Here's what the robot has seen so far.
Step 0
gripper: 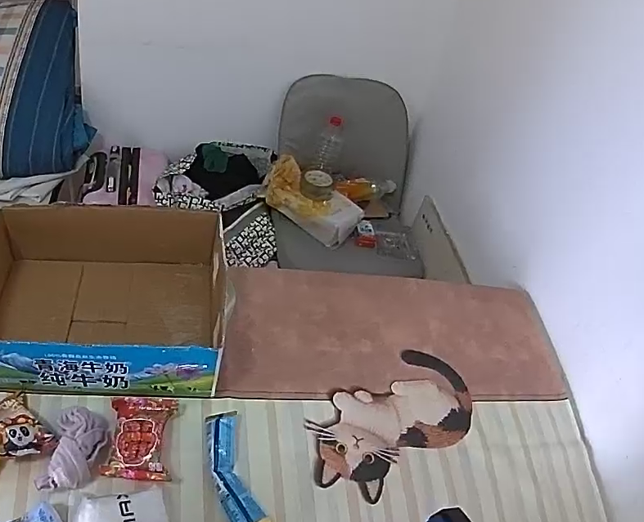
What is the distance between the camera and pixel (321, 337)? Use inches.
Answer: Approx. 29.7 inches.
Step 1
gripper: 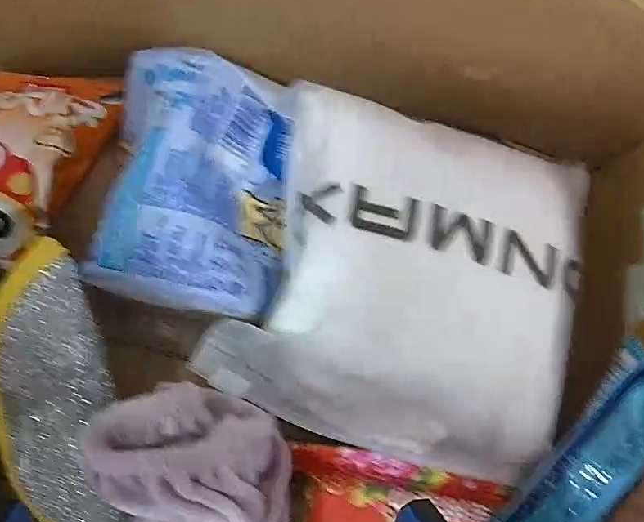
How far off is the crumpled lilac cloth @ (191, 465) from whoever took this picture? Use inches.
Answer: Approx. 4.7 inches.
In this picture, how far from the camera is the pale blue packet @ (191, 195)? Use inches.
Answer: Approx. 6.2 inches.
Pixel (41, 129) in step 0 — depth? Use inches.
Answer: Approx. 46.7 inches.
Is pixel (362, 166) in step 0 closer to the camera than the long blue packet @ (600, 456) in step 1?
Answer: Nope.
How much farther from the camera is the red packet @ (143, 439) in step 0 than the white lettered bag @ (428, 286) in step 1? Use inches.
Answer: 15.4 inches.
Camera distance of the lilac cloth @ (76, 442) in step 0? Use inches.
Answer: Approx. 19.4 inches.
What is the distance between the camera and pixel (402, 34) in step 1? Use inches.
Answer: Approx. 6.1 inches.
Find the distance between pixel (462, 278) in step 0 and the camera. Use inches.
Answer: Approx. 48.5 inches.
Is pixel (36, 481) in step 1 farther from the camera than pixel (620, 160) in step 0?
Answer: Nope.
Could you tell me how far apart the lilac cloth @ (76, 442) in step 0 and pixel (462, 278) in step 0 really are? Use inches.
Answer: Approx. 38.7 inches.
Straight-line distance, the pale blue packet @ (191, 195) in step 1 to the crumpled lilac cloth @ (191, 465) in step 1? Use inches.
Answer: Approx. 3.3 inches.
